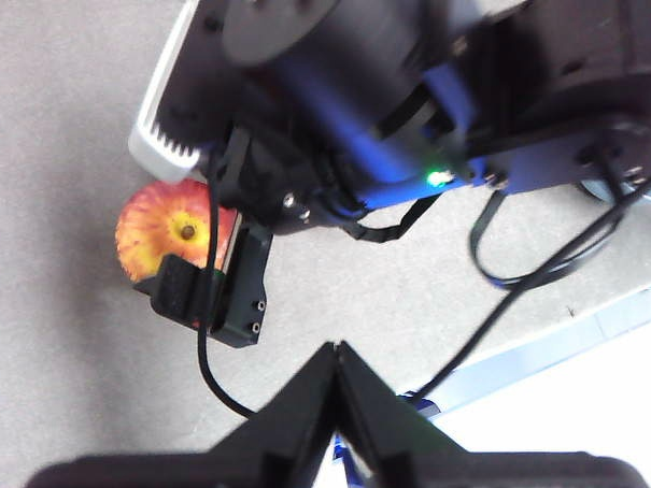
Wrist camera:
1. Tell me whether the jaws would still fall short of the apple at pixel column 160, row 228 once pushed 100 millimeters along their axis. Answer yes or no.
Yes.
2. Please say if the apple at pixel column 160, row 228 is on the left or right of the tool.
Left.
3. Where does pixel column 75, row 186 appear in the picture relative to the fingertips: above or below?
Above.
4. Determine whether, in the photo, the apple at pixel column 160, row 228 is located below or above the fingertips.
Above.
